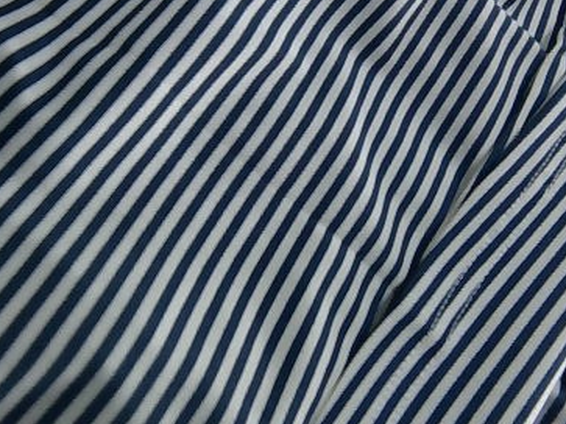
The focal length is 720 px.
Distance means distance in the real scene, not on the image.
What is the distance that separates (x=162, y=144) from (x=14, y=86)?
0.138ft

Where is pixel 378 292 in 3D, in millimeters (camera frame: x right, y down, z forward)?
(29, 24, 223)

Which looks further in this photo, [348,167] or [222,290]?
[348,167]

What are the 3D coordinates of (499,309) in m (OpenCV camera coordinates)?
(0.068, 0.031, 0.236)

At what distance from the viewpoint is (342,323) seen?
211 millimetres

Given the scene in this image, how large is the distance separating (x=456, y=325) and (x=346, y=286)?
0.126ft

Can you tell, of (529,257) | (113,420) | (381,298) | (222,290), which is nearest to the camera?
(113,420)

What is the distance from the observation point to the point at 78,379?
0.550 feet

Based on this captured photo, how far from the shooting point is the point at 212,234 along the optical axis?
199 mm

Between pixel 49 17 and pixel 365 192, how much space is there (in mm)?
107

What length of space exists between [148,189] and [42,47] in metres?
0.048

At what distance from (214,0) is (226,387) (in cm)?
11.4

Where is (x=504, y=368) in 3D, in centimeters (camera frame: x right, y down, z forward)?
(6.8, 4.8, 22.9)

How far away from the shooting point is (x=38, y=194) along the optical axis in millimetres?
175

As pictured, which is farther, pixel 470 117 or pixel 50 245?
pixel 470 117

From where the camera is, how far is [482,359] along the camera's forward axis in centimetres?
22.6

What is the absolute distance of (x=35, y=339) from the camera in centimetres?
16.5

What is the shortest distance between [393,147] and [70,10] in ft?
0.360

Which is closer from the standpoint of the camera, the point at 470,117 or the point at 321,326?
the point at 321,326

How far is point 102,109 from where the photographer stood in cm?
18.9

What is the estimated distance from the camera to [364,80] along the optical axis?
0.243 metres

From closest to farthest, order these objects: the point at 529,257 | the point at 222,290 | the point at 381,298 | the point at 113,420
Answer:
the point at 113,420 → the point at 222,290 → the point at 381,298 → the point at 529,257

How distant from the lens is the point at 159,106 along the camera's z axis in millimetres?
201
